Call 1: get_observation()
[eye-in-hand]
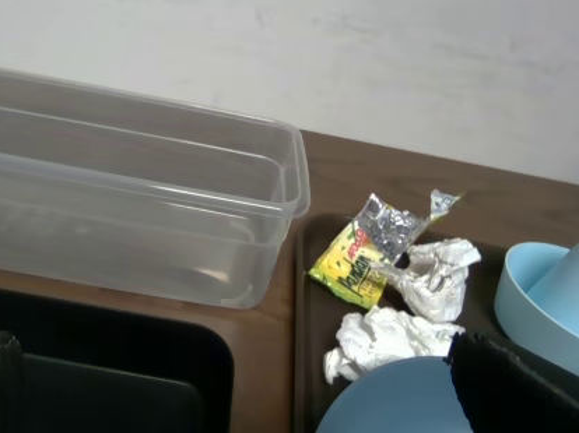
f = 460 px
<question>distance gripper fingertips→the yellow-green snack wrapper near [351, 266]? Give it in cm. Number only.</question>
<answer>30.3</answer>
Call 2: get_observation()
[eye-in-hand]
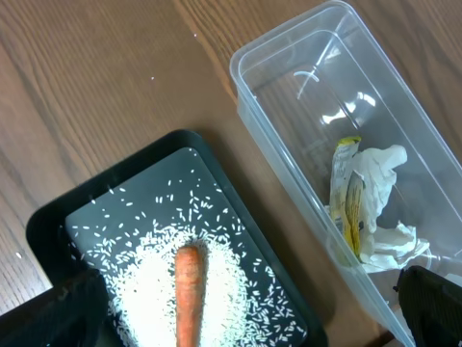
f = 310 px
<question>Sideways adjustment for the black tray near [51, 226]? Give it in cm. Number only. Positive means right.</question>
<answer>-20.1</answer>
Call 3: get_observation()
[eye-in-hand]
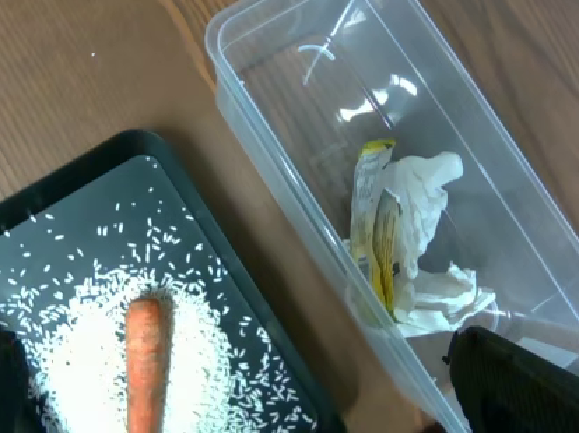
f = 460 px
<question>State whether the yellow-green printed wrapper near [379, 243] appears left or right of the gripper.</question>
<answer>right</answer>
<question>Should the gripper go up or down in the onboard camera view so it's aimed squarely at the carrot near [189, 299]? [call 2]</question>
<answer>down</answer>
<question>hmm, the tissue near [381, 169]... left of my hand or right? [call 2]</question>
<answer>right</answer>
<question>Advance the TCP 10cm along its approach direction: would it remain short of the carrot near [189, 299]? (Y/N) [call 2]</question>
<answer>Y</answer>
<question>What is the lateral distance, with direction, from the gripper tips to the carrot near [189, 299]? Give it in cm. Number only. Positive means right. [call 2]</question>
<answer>-6.1</answer>
